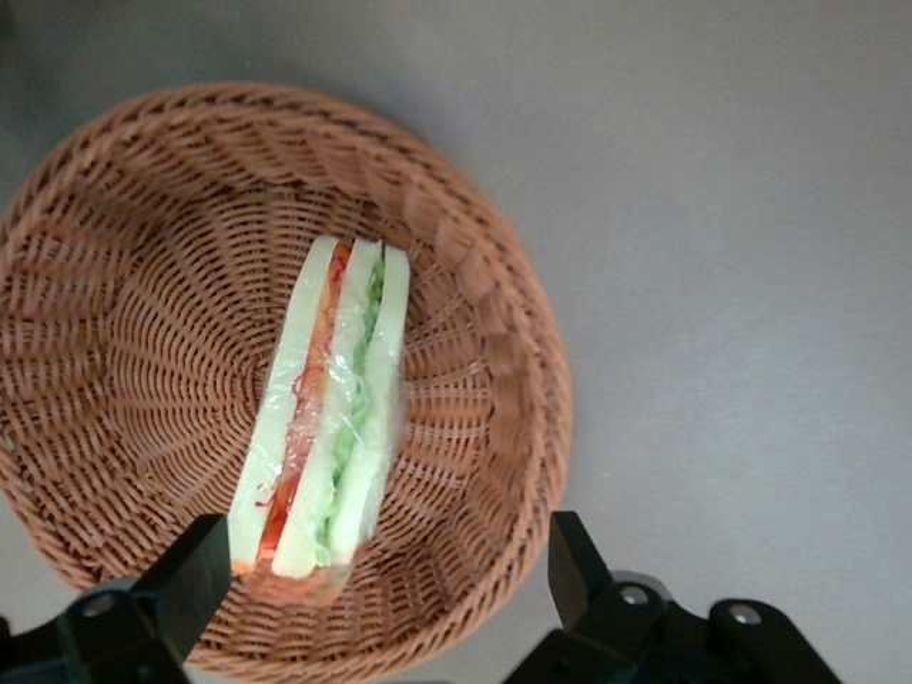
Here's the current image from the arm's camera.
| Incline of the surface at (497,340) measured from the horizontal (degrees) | 61 |
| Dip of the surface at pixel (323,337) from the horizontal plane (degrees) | 47 |
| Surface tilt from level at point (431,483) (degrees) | 6 |
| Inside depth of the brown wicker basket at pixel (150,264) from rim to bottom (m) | 0.04 |
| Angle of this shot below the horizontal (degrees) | 77 |
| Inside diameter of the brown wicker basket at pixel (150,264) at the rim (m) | 0.27 |
